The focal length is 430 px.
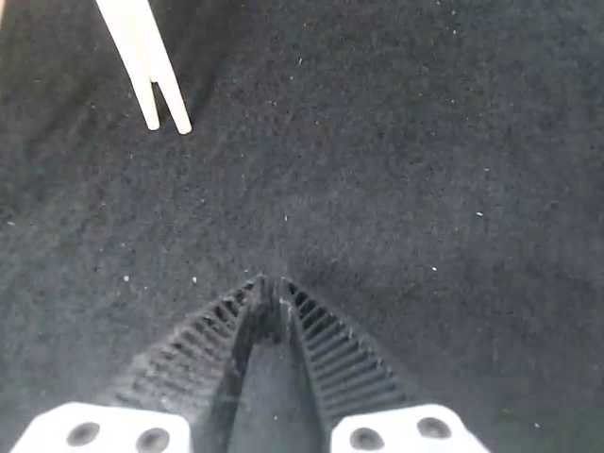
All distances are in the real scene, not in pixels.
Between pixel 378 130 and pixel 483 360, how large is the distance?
83mm

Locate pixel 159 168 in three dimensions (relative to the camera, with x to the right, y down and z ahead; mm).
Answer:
(-49, -19, 152)

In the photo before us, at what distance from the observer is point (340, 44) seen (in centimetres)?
16.0

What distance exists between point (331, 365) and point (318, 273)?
0.161 ft

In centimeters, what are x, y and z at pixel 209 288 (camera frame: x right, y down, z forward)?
(-2.9, 2.2, 14.1)

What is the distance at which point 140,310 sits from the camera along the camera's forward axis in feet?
0.460

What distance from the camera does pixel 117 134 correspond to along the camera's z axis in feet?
0.510

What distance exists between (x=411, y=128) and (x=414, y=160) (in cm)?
1.2

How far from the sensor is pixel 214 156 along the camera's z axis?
15.3 cm

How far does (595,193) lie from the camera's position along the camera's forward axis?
14.1cm

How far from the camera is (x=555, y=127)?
0.149 metres

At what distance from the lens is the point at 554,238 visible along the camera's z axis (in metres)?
0.139

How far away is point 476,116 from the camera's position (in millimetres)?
152

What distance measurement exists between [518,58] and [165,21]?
0.133 metres

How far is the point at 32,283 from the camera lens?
0.473 ft

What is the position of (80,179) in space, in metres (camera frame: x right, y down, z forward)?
(-0.076, -0.014, 0.152)

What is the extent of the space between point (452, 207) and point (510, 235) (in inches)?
0.79

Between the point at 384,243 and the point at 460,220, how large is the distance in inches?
1.04
